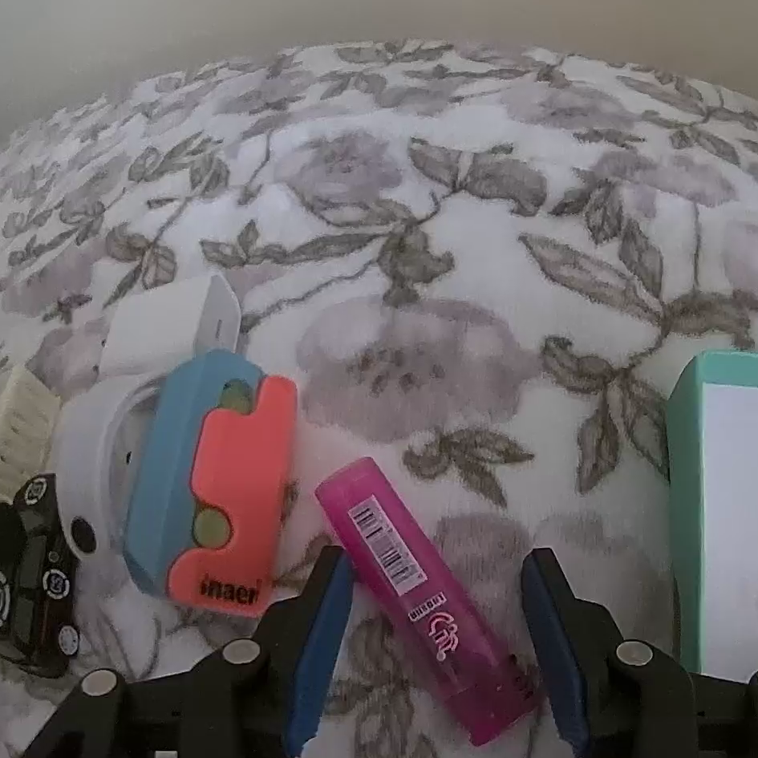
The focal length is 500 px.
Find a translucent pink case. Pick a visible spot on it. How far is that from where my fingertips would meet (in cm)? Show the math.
Where the fingertips would meet: pixel (436, 565), depth ≈ 12.9 cm
Translucent pink case: pixel (423, 594), depth ≈ 11.3 cm
Ahead = object depth − fingertip depth = 11.3 − 12.9 = -1.6 cm
Right of the fingertips ≈ -0.3 cm
Down from the fingertips ≈ 0.3 cm
Straight-line distance = √(ahead² + right² + down²) = √((-1.6)² + (-0.3)² + 0.3²) = 1.7 cm
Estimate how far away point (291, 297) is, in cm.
17.6
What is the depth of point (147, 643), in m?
0.122
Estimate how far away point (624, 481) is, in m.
0.132
